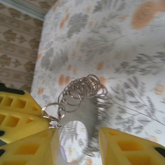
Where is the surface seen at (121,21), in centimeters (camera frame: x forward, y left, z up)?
(26.7, -7.7, 12.0)

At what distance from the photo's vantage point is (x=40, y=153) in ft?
0.197

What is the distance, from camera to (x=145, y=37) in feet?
0.712

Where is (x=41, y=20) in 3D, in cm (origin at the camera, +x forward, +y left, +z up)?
(81.5, 25.6, 38.4)

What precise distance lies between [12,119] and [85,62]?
0.826ft

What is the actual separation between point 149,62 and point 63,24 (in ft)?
1.326

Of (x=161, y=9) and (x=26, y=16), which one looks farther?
(x=26, y=16)

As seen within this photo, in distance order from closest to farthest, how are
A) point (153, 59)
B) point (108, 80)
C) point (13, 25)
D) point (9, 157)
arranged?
point (9, 157)
point (153, 59)
point (108, 80)
point (13, 25)

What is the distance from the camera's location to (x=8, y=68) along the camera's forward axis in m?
0.717

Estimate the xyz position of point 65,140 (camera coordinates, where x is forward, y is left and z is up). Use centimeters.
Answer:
(35.5, 4.5, -15.5)

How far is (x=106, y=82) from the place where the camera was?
0.886ft

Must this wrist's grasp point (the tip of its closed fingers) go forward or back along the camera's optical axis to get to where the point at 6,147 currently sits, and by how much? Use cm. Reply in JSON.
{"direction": "back", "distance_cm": 2.9}

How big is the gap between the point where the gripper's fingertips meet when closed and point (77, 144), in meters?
0.245

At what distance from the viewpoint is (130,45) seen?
0.785ft

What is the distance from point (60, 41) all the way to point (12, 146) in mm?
481

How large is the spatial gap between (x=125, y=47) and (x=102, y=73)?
0.224 feet

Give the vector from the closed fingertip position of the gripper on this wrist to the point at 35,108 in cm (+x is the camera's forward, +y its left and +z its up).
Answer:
(3.5, 4.3, 1.0)

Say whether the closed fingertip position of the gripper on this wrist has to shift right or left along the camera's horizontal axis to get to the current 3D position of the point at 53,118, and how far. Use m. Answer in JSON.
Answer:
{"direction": "left", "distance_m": 0.025}

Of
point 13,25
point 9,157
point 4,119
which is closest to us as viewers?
point 9,157

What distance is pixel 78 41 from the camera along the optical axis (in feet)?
1.293

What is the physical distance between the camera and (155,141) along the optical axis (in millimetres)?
179

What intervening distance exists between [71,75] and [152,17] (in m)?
0.239

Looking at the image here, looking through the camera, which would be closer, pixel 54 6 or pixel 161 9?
pixel 161 9

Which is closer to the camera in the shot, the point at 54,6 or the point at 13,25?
the point at 54,6

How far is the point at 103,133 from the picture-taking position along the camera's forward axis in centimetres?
8.0

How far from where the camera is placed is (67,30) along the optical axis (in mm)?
468

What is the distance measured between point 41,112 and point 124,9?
25.4 cm
